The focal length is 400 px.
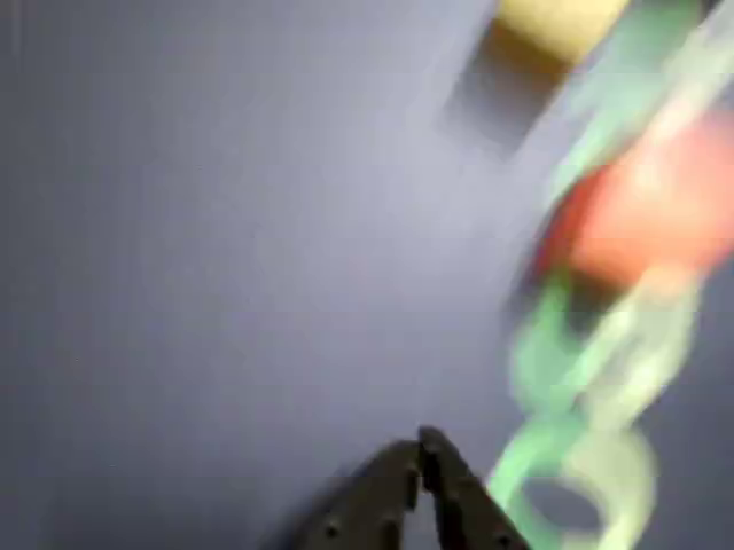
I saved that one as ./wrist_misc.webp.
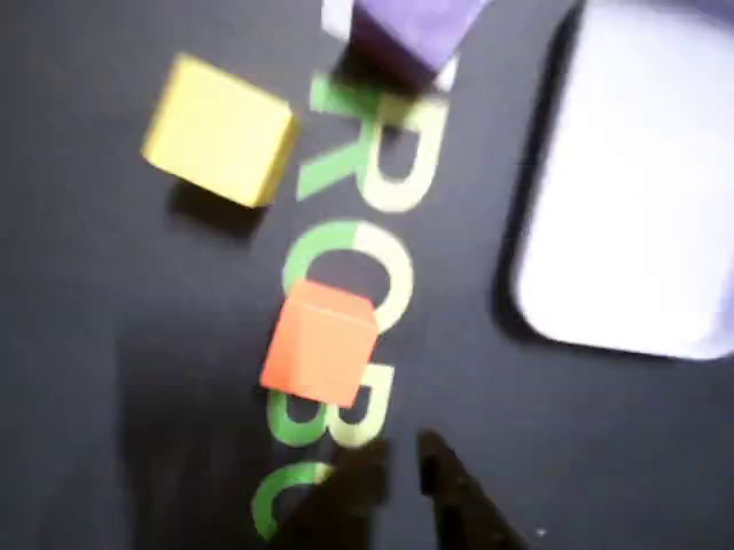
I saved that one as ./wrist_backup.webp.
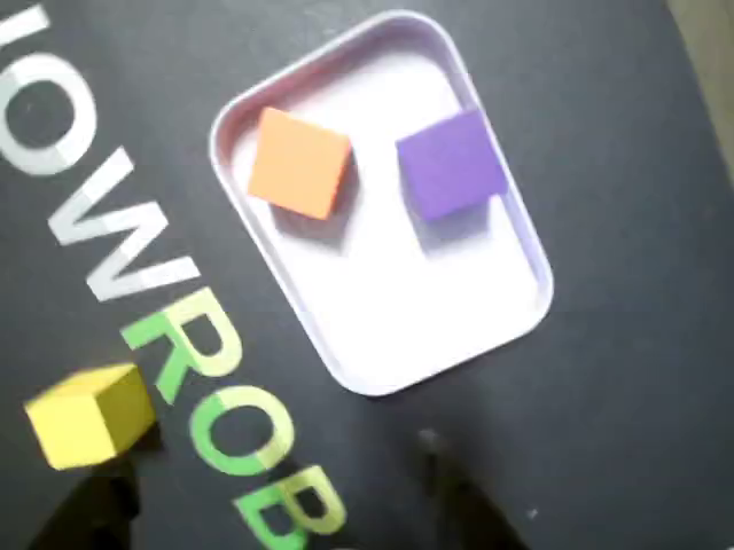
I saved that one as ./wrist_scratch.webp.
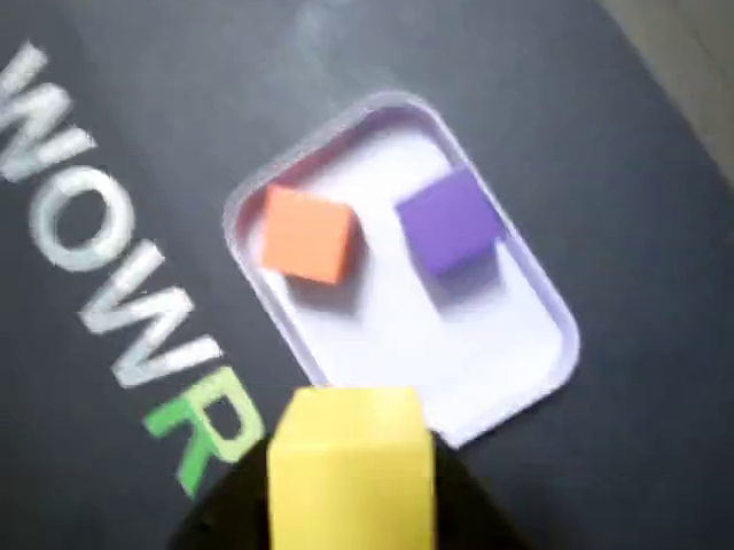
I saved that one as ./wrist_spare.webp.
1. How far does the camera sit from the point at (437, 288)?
Roughly 13.5 cm.
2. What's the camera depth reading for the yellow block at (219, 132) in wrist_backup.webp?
Around 8.5 cm.
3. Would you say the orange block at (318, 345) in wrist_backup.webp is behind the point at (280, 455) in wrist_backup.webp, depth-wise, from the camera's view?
Nope
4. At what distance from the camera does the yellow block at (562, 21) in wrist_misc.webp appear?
9.7 cm, roughly.
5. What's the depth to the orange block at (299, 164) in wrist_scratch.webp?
Maybe 10.7 cm.
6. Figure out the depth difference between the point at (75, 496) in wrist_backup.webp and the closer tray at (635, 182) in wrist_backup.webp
That's about 2.4 cm.
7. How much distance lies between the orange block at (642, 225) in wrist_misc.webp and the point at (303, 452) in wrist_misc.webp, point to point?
Straight line: 10.0 cm.
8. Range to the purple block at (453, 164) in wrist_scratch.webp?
I'd say 10.4 cm.
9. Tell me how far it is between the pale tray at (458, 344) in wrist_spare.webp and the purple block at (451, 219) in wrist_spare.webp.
My estimate is 4.7 cm.
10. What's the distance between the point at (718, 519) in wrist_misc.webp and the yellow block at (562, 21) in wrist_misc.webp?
14.2 cm
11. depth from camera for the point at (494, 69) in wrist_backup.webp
Maybe 10.6 cm.
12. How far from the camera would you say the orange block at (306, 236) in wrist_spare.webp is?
Its depth is about 11.5 cm.
